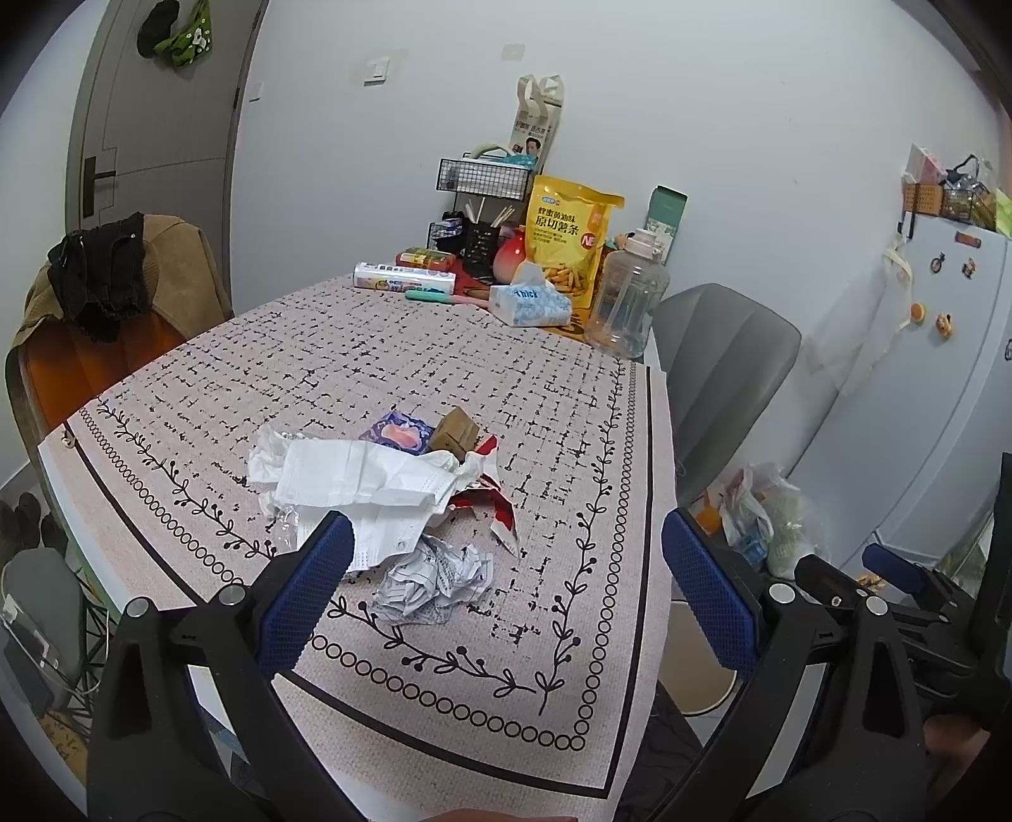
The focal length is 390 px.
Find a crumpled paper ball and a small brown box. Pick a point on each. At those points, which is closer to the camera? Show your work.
Crumpled paper ball: pixel (437, 579), depth ≈ 21.4 cm
Small brown box: pixel (456, 434), depth ≈ 34.8 cm
Compare the depths: 21.4 < 34.8
Closer: crumpled paper ball
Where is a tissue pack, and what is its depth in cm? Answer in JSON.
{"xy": [529, 304], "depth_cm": 66.5}
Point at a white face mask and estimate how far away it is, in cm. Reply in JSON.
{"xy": [355, 478], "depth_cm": 23.0}
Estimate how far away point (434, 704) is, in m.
0.18
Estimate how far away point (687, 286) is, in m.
1.00
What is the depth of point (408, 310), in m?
0.65
